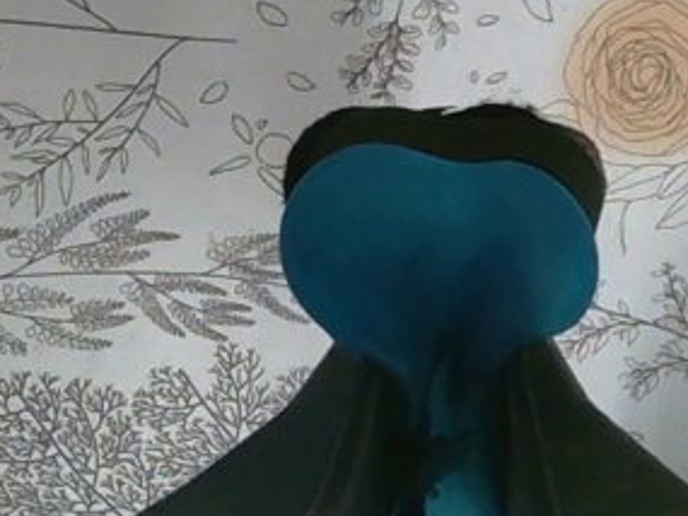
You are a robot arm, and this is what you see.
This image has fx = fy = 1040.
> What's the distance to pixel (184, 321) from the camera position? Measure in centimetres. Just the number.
24
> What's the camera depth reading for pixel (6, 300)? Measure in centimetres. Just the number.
23
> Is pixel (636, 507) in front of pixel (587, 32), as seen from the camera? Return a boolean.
true
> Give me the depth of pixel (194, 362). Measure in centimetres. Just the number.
24
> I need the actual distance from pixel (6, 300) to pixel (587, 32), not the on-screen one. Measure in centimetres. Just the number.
14
